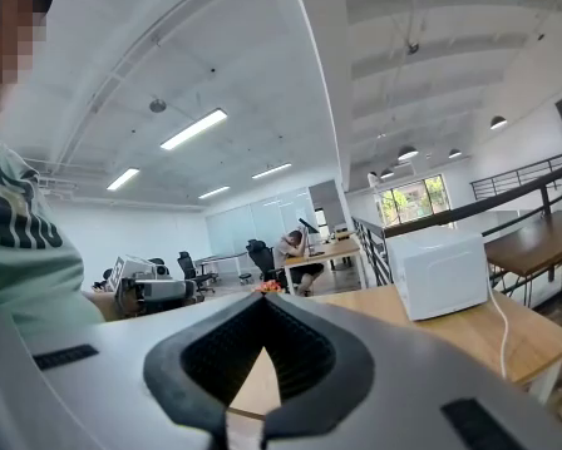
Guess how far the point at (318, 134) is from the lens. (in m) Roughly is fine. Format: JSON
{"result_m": 5.1}
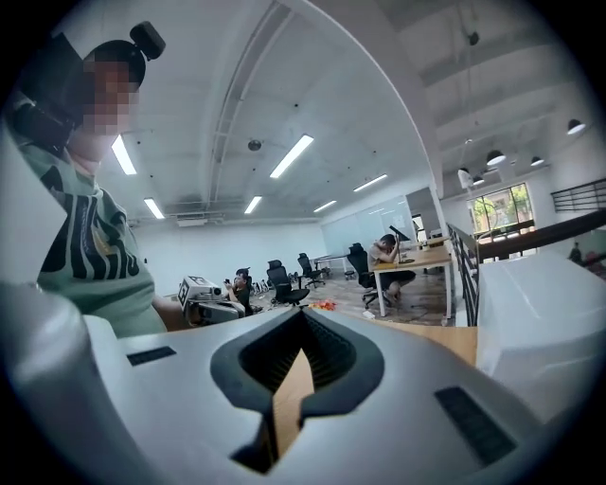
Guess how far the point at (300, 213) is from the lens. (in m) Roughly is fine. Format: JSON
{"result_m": 6.2}
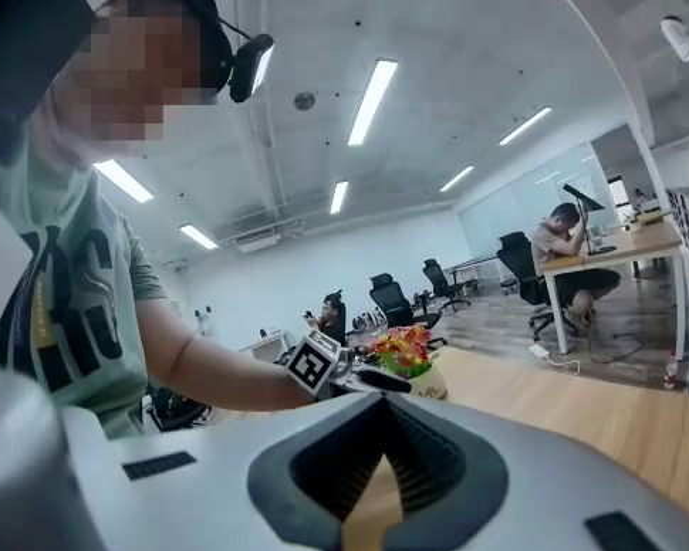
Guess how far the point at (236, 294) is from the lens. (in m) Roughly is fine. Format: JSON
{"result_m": 5.1}
